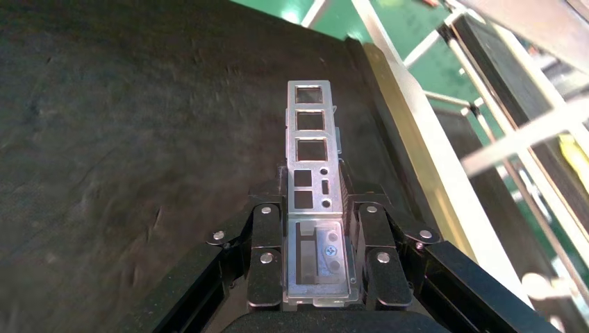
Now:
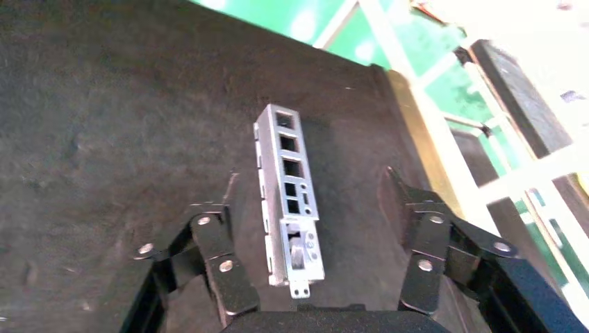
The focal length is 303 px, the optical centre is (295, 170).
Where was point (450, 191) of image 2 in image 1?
[426, 157]
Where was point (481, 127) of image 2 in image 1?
[469, 106]
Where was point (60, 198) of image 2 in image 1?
[23, 159]
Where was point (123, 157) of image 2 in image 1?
[87, 122]
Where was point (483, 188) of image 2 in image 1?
[465, 160]
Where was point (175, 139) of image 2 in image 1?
[141, 106]
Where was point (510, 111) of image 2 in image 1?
[493, 85]
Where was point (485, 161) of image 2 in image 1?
[474, 139]
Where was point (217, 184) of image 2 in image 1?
[185, 149]
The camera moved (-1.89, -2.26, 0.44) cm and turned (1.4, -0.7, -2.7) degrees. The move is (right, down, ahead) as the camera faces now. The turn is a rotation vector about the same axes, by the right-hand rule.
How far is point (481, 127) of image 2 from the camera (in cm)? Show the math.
Same point in image 1: (469, 106)
Lens distortion: small
Corrected for the turn = (469, 106) rotated by (-1.4, 0.7, 2.7) degrees = (476, 122)
Shift in x = 476 - 481 = -5 px, too small to triangulate
Depth by eye: about 150.1 cm
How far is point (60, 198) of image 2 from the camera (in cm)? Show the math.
Same point in image 1: (23, 159)
Lens distortion: small
Corrected for the turn = (23, 159) rotated by (-1.4, 0.7, 2.7) degrees = (31, 154)
Shift in y = 154 - 198 = -44 px
Pixels from centre = 154 - 170 = -16 px
Depth = (focal length * move down - pixels from centre * move ahead) / shift = (303 * (-2.26) - (-16) * 0.44) / (-44) = (-684.78 - (-7.04)) / (-44) = -677.74 / (-44) = 15.4 cm
